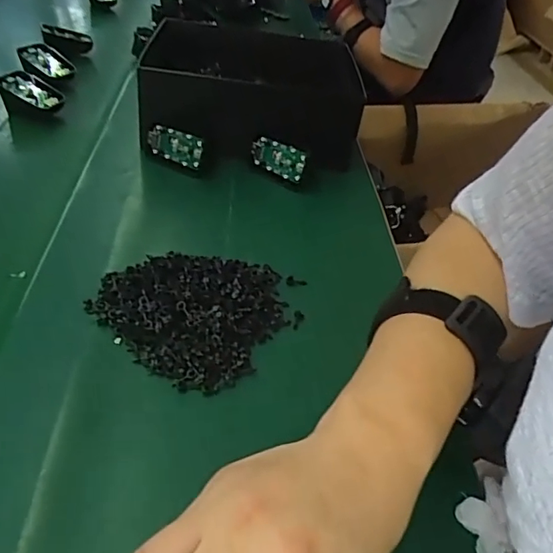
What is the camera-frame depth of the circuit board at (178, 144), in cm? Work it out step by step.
Opposite edges: (146, 137), (202, 156)
Physical size across the line of sight ≈ 6.0 cm
Size in pixels = √((202 − 146)² + (156 − 137)²) = 59 px
Focal length ≈ 530 px
Depth = focal length × physical size ÷ size in pixels = 530 × 6.0 ÷ 59 = 53.9 cm
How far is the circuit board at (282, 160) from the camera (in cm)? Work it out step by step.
Opposite edges: (251, 147), (304, 169)
Physical size across the line of sight ≈ 6.0 cm
Size in pixels = √((304 − 251)² + (169 − 147)²) = 57 px
Depth = focal length × physical size ÷ size in pixels = 530 × 6.0 ÷ 57 = 55.8 cm
